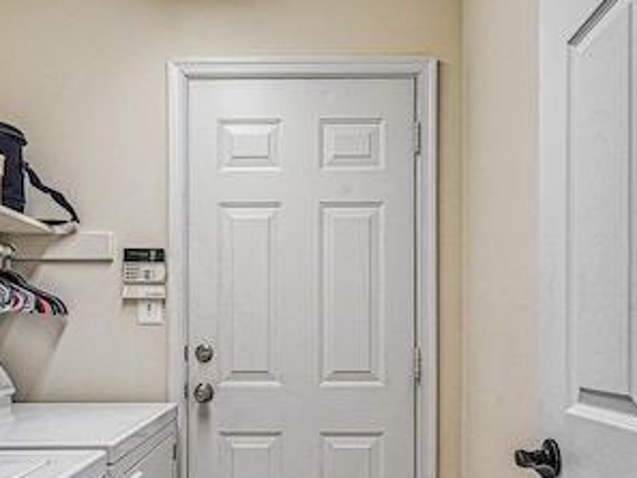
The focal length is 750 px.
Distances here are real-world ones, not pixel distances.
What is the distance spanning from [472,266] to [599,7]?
1.56 meters

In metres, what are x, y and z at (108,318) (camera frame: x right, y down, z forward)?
(-0.76, 0.29, 2.67)

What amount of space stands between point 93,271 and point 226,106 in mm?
768

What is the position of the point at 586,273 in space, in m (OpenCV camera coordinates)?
(0.38, 0.05, 1.08)

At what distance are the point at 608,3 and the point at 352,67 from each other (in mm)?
1740

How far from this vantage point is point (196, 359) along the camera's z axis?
265cm

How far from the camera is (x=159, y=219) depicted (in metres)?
2.70

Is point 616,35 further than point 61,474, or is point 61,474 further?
point 61,474

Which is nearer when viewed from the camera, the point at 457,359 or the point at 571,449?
the point at 571,449

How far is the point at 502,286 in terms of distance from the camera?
2175mm

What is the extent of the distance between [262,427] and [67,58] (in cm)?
152

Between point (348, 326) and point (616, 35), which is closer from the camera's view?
point (616, 35)

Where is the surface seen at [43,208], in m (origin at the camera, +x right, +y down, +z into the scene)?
(-0.99, -0.10, 2.68)

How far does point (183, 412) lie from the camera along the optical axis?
2601mm

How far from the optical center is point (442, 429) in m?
2.64

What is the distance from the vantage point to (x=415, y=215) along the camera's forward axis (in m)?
2.71

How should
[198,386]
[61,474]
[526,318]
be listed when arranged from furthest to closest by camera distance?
[198,386], [526,318], [61,474]

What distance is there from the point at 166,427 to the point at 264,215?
83 centimetres

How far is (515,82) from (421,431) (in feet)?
4.07

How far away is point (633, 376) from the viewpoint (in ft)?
3.02

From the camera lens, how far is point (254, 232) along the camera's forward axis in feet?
8.86

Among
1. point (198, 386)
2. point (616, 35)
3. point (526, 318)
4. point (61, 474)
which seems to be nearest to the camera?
point (616, 35)

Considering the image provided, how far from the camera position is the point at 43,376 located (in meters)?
2.63
